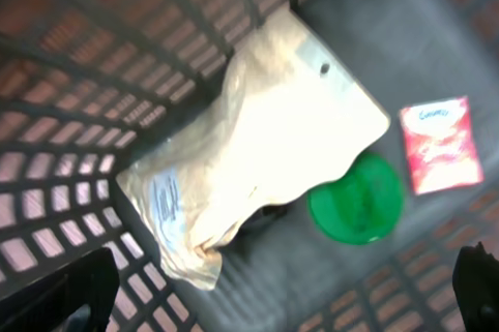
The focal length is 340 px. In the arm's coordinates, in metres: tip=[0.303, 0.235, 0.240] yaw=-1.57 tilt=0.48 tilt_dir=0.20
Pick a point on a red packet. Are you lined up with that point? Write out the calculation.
Red packet: pixel (442, 155)
Going straight down, the gripper lands at: (305, 198)
Offset right in the picture: about 0.110 m
Offset up in the picture: about 0.031 m
Picture right, in the arm's axes = (cos(yaw), sin(yaw)) = (cos(-1.57), sin(-1.57)) = (0.001, -1.000)
Picture up, in the arm's axes = (-sin(yaw), cos(yaw)) = (1.000, 0.001)
Move = offset right * picture right + offset up * picture up = 0.110 * (0.001, -1.000) + 0.031 * (1.000, 0.001) = (0.031, -0.110) m
Target = tip + move = (0.303, 0.235) + (0.031, -0.110) = (0.334, 0.125) m
Length of the move = sqrt(0.031^2 + (-0.110)^2) = 0.114 m
Lined up (within 0.02 m)? 0.114 >= 0.02, so no
